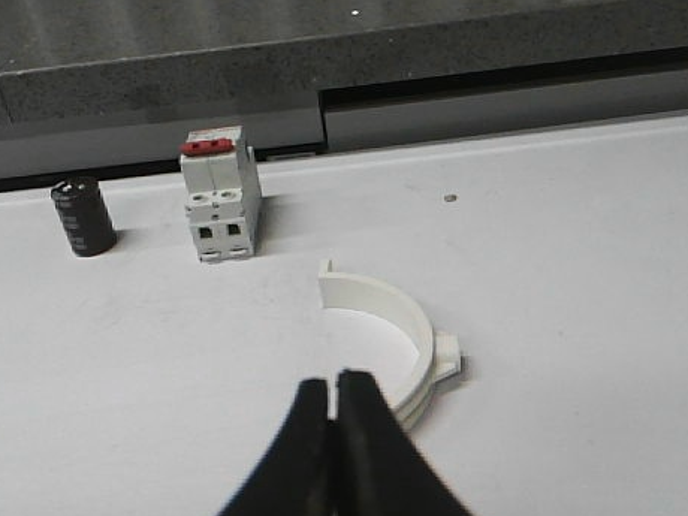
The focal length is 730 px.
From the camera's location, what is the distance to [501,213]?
47.2 cm

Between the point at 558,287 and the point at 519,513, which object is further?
the point at 558,287

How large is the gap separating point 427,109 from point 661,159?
0.555 feet

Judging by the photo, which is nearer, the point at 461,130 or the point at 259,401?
the point at 259,401

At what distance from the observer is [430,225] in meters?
0.471

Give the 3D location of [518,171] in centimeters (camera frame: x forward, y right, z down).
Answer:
(51.4, 12.1, -6.1)

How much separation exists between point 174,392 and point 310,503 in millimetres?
303

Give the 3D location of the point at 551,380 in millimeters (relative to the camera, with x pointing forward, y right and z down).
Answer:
(343, 95, 56)

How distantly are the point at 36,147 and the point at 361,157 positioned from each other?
0.826 feet

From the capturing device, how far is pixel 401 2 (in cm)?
56.5

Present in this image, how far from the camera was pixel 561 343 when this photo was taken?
0.364 m

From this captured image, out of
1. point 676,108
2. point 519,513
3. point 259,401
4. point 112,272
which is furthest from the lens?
point 676,108

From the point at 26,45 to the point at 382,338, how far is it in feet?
1.306

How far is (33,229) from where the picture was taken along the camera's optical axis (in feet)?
1.733

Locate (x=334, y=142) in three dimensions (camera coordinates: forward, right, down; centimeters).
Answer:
(57.6, -0.8, -9.1)

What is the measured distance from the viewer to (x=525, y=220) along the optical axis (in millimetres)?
462

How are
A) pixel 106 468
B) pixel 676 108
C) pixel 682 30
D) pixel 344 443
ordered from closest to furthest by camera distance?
pixel 344 443, pixel 106 468, pixel 682 30, pixel 676 108

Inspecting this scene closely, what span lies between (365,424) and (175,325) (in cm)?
33.3

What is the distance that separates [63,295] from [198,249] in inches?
3.40

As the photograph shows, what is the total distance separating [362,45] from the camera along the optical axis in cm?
51.8

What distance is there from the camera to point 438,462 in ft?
1.023

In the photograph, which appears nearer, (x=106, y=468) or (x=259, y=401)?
(x=106, y=468)

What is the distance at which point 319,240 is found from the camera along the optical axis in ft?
1.547
